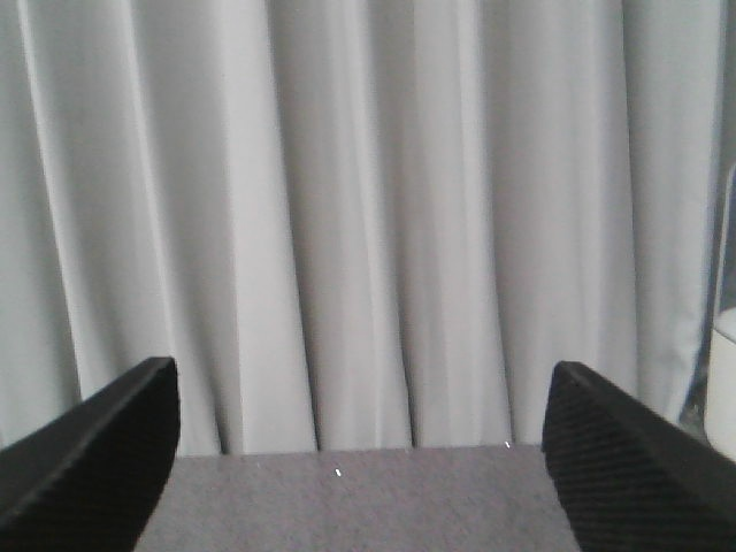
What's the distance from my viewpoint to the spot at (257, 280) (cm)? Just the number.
72.1
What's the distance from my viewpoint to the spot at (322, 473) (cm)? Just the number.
72.4
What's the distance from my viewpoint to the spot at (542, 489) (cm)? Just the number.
65.2
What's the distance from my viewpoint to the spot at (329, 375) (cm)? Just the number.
76.6
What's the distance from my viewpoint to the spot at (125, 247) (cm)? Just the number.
74.1
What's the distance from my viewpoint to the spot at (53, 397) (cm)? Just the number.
79.7
